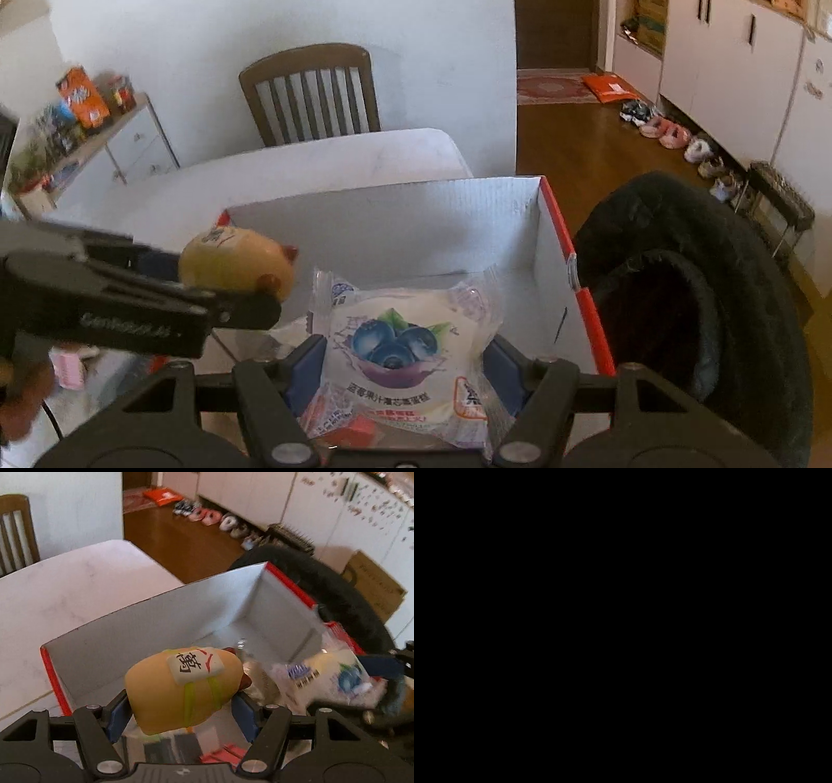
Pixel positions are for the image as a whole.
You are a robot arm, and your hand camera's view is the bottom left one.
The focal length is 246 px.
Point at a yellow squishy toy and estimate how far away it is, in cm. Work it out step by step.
Pixel: (184, 685)
Endpoints: (130, 703), (242, 669)
Size in pixels = √((242 - 130)² + (703 - 669)²) = 117 px
Physical size ≈ 5.7 cm
Depth = focal length × physical size / size in pixels = 246 × 5.7 / 117 = 12.0 cm
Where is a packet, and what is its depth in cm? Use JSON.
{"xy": [326, 680], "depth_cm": 13.5}
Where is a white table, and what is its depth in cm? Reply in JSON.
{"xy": [3, 629], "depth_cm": 31.3}
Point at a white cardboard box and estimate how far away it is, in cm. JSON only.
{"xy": [152, 619], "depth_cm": 24.7}
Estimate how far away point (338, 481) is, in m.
1.123
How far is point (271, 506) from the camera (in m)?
1.648
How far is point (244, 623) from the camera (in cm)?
36.4
